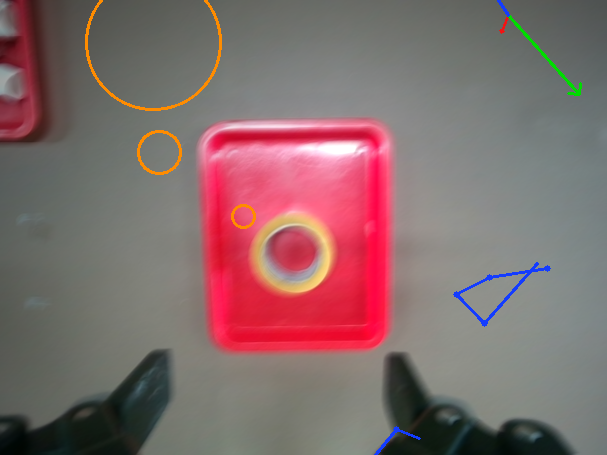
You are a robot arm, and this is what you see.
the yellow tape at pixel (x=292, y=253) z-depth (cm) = 55.4
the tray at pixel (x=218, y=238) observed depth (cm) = 53.4
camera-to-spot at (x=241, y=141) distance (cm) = 52.9
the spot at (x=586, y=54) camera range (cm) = 51.6
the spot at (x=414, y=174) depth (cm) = 53.9
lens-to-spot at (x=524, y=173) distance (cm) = 53.8
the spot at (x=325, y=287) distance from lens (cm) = 56.1
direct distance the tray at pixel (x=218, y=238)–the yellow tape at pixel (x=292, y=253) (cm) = 11.1
